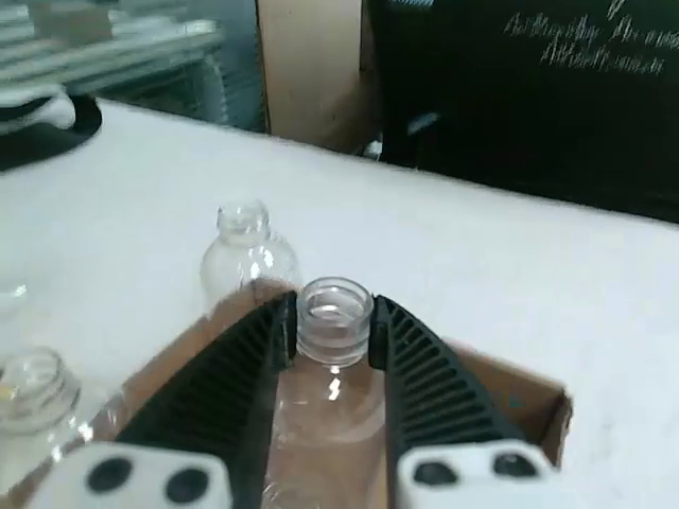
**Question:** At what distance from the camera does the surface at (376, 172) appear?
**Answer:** Approx. 49.9 cm.

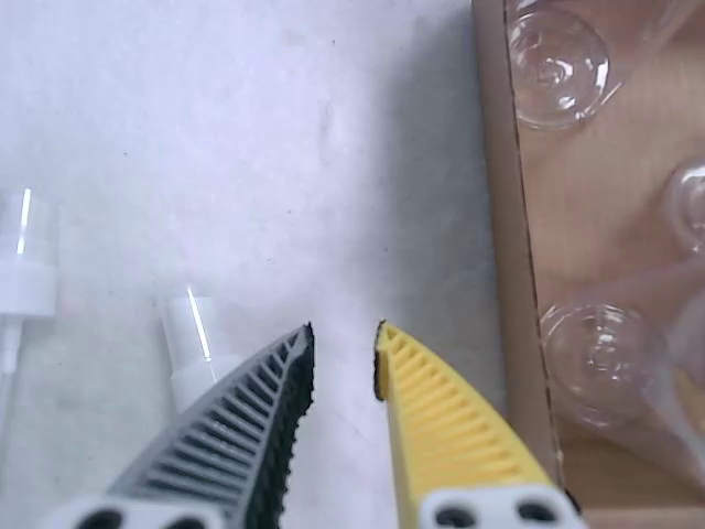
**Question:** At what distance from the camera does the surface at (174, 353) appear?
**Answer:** Approx. 16.2 cm.

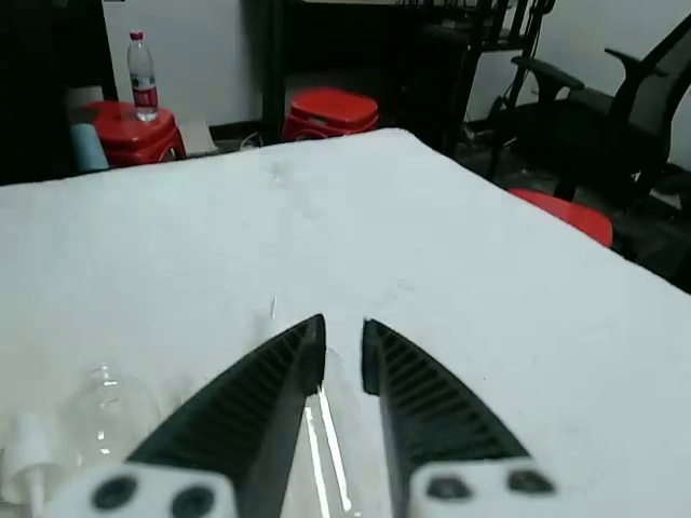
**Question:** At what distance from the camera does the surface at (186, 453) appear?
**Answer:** Approx. 8.2 cm.

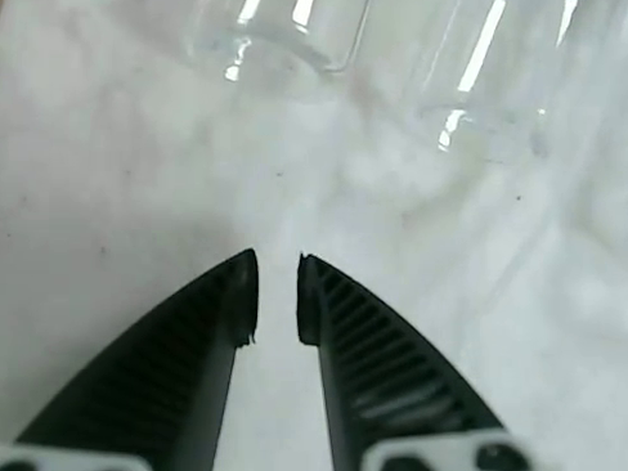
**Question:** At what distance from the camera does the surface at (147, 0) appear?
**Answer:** Approx. 15.8 cm.

